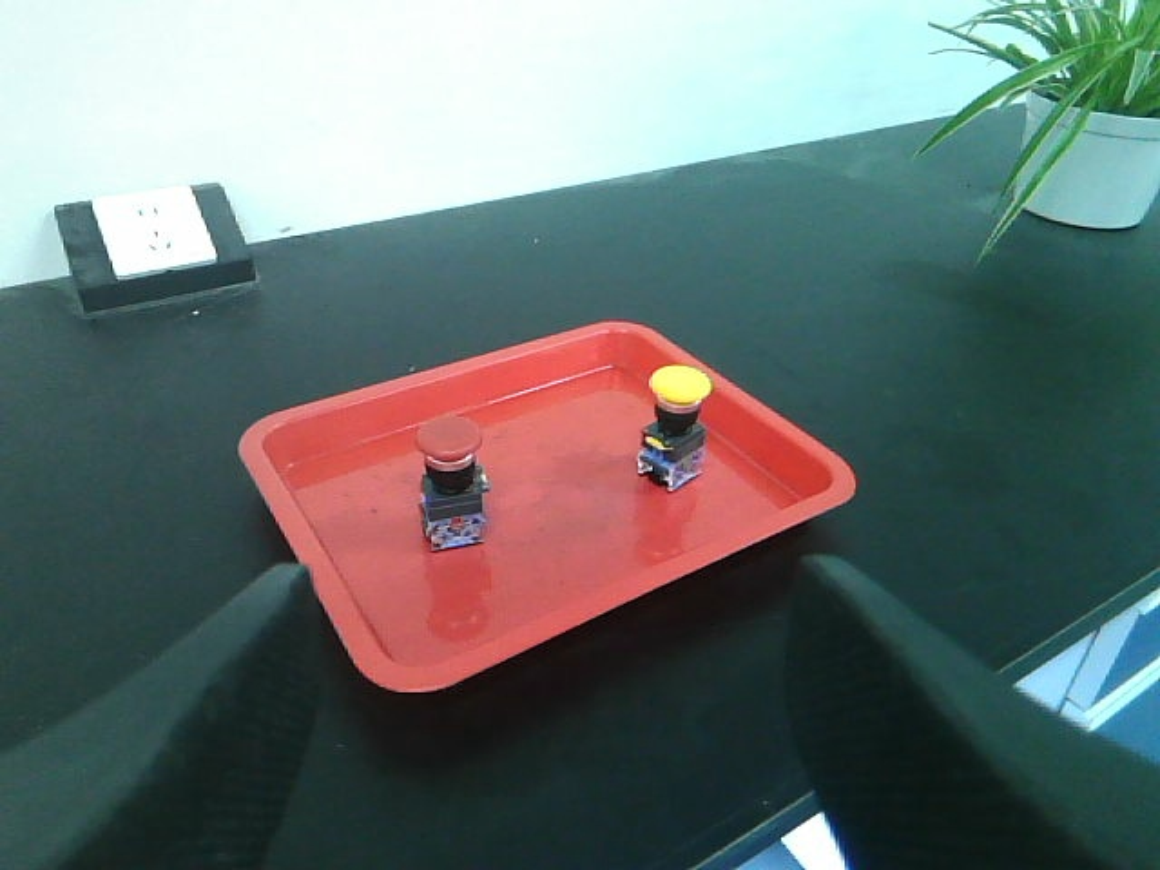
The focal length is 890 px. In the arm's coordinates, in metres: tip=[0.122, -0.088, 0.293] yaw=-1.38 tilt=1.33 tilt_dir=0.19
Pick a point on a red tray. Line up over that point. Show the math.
Red tray: at (586, 535)
Where the gripper would land: below the image
Gap right in the image ≈ 0.031 m
Gap up in the image ≈ 0.319 m
Image right, in the arm's axes = (cos(yaw), sin(yaw)) = (cos(-1.38), sin(-1.38)) = (0.190, -0.982)
Image up, in the arm's axes = (-sin(yaw), cos(yaw)) = (0.982, 0.190)
Move = gap right · image right + gap up · image up = 0.031 · (0.190, -0.982) + 0.319 · (0.982, 0.190) = (0.319, 0.030) m
New position = tip + move = (0.122, -0.088) + (0.319, 0.030) = (0.441, -0.058) m
Length of the move = √(0.319² + 0.030²) = 0.320 m
Lined up before moving (within 0.02 m)? 0.320 ≥ 0.02, so no
